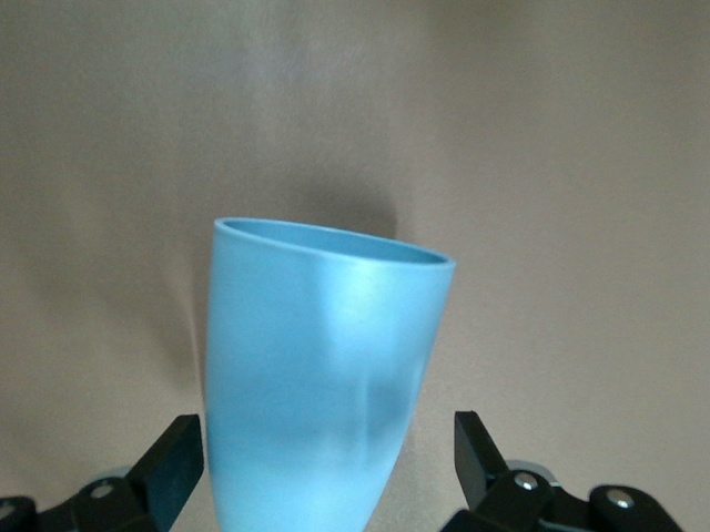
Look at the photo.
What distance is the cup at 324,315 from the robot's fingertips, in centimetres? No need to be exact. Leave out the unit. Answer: 7
